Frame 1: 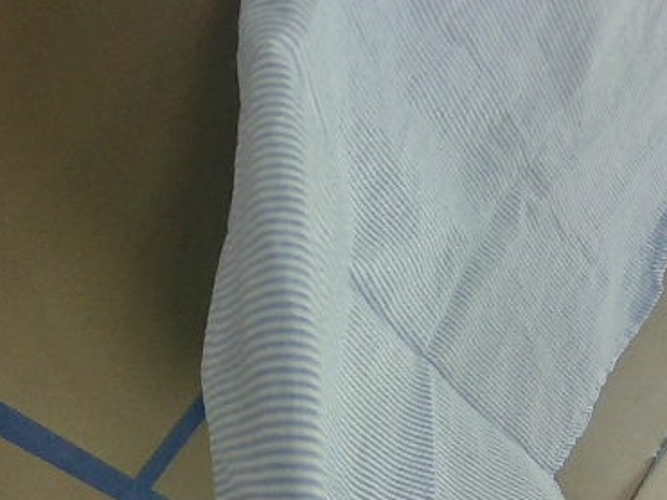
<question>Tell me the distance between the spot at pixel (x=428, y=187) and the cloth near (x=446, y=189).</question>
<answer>~12 mm.</answer>
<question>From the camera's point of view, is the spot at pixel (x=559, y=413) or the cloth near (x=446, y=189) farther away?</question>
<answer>The spot at pixel (x=559, y=413).</answer>
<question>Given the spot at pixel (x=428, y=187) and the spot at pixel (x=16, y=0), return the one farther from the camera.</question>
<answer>The spot at pixel (x=428, y=187).</answer>
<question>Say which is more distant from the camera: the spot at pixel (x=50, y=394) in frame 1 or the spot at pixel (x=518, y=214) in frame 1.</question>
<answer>The spot at pixel (x=518, y=214) in frame 1.</answer>
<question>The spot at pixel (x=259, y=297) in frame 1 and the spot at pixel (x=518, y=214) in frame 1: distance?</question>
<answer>~241 mm.</answer>
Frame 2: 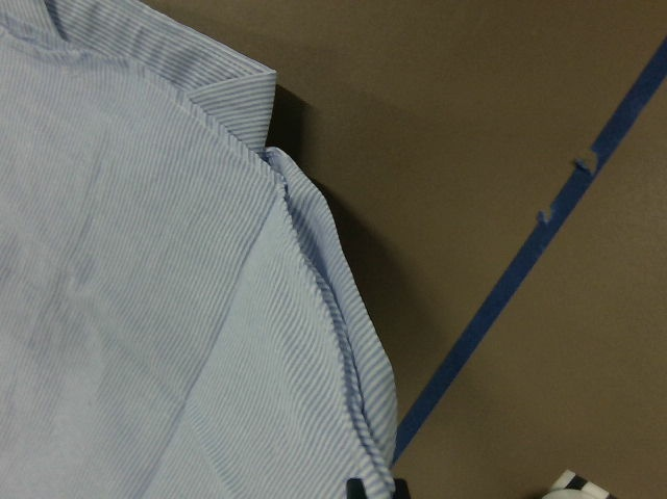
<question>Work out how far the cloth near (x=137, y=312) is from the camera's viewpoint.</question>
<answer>~268 mm.</answer>
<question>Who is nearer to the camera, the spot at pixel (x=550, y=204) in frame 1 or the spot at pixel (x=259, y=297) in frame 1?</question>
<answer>The spot at pixel (x=259, y=297) in frame 1.</answer>
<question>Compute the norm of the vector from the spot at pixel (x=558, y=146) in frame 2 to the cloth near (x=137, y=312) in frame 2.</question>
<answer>~237 mm.</answer>
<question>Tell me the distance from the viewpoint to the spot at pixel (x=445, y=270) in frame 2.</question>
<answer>~254 mm.</answer>
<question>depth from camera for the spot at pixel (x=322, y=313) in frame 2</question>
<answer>~189 mm.</answer>
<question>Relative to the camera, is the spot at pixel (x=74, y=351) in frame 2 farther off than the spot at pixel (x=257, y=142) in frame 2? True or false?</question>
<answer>True.</answer>
